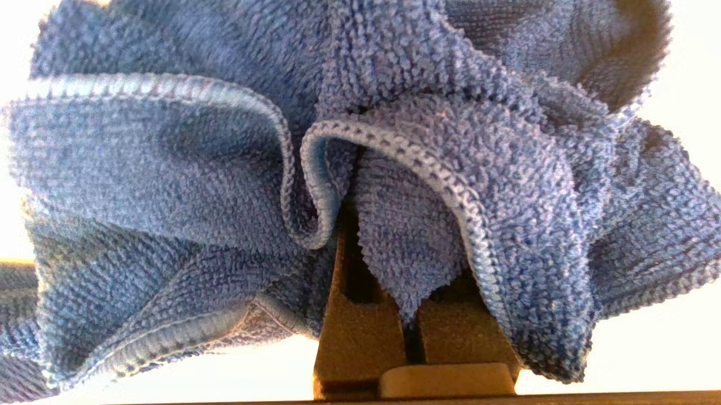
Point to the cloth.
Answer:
[394, 236]

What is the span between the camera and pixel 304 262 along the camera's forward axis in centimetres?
11.5
